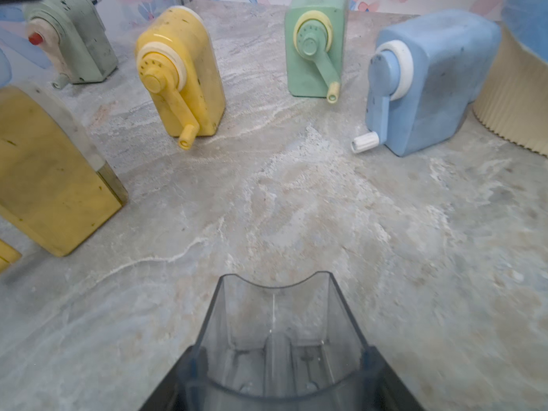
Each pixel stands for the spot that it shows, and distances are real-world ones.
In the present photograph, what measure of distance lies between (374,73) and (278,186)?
105 mm

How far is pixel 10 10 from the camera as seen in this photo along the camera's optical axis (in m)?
0.429

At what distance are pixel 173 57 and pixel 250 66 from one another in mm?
177

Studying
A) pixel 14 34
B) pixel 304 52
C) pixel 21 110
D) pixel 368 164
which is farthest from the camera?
pixel 14 34

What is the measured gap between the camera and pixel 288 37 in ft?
0.831

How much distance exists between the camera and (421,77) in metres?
0.168

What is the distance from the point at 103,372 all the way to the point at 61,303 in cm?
5.7

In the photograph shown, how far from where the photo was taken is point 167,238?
0.623ft

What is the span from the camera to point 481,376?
0.382 ft

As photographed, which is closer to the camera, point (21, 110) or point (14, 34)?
point (21, 110)

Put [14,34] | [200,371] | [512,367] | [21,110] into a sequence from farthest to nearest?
[14,34] → [21,110] → [512,367] → [200,371]

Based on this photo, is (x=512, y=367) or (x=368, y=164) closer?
(x=512, y=367)

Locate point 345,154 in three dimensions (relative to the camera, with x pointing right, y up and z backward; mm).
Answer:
(62, 41, -226)

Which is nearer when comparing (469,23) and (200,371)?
(200,371)

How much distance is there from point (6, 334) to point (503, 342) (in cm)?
27.0

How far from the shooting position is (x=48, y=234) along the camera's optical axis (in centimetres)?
17.4

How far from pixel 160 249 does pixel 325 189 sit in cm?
12.5

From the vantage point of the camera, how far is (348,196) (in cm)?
19.5

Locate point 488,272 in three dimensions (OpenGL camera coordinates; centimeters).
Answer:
(12.5, -3.6, -14.7)

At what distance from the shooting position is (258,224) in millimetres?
188

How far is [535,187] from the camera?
0.181 meters

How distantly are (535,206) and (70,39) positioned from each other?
482 mm

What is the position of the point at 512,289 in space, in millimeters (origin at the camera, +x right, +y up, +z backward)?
(133, -44, -139)
